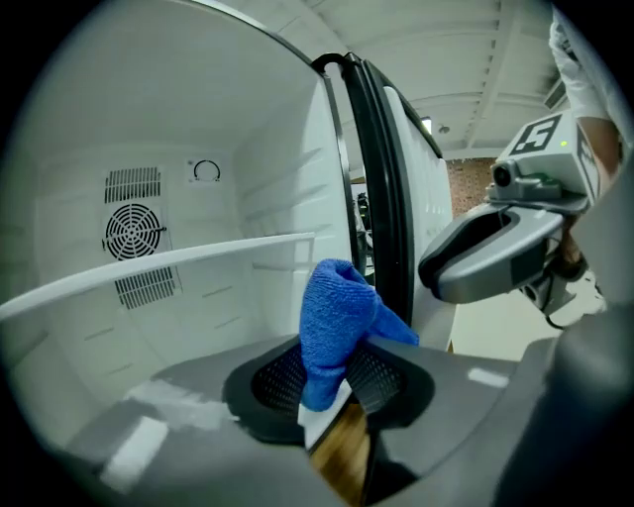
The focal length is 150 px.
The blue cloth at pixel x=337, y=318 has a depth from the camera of 79 millimeters.
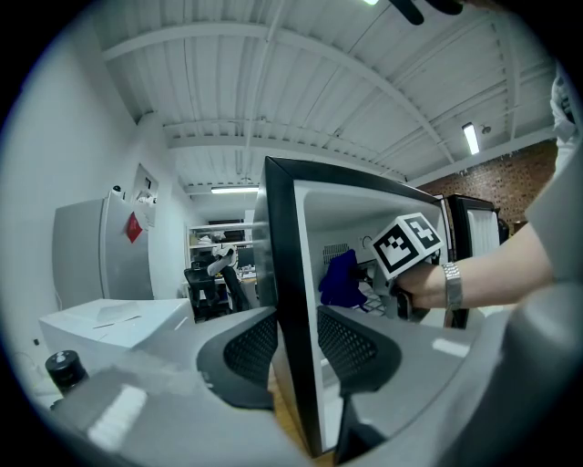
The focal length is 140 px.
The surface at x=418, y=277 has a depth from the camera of 161 millimeters.
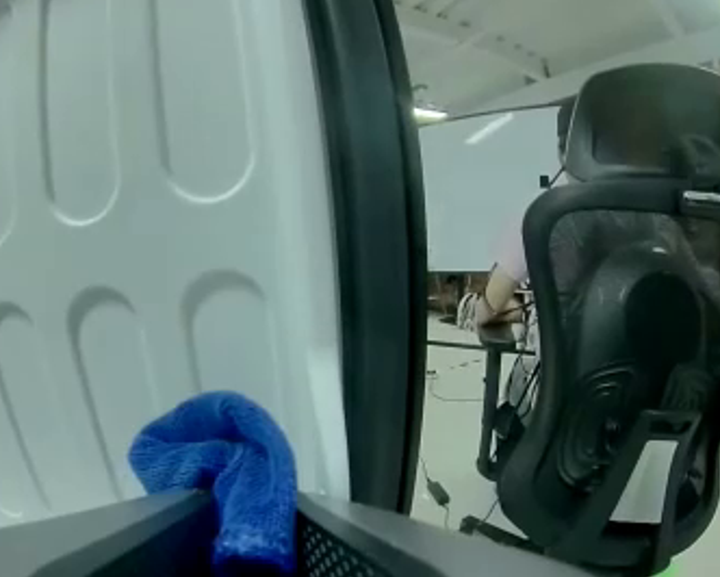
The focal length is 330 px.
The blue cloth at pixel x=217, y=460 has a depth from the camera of 89 millimeters.
